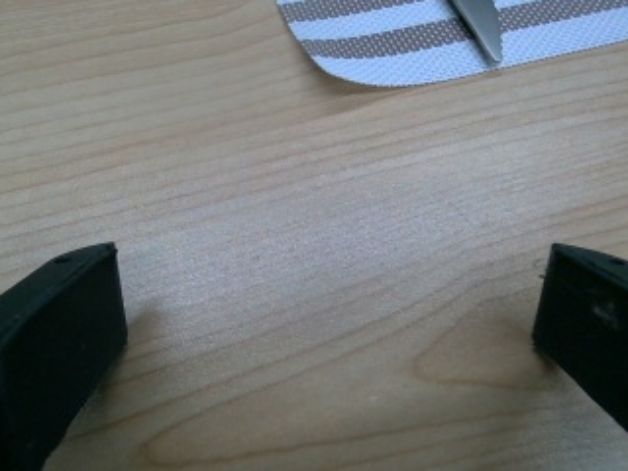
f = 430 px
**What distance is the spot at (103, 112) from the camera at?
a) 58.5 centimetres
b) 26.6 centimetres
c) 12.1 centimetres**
c) 12.1 centimetres

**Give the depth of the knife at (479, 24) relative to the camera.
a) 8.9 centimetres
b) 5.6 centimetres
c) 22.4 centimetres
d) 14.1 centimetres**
d) 14.1 centimetres

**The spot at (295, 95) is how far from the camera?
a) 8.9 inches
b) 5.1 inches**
b) 5.1 inches

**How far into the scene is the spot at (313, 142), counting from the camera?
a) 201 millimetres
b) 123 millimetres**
b) 123 millimetres

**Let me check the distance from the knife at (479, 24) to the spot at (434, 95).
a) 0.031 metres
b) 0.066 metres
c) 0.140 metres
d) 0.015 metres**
a) 0.031 metres

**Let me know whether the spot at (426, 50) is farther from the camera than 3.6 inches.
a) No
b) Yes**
b) Yes

